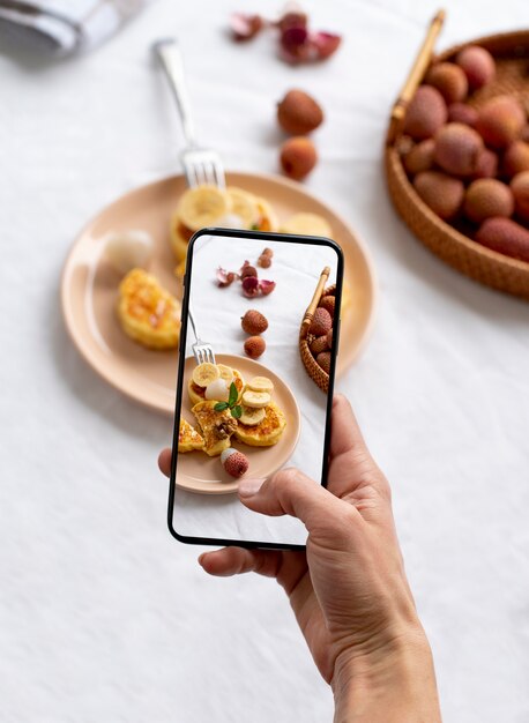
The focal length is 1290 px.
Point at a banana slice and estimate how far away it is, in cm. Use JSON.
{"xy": [202, 207], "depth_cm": 89.6}
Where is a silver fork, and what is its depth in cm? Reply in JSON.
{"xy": [193, 153], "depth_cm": 94.3}
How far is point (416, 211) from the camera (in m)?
0.918
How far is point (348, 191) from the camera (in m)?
0.965
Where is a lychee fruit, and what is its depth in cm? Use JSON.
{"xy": [425, 113], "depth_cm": 94.3}
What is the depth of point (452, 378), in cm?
87.8
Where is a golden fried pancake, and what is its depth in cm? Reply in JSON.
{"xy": [148, 311], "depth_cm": 86.2}
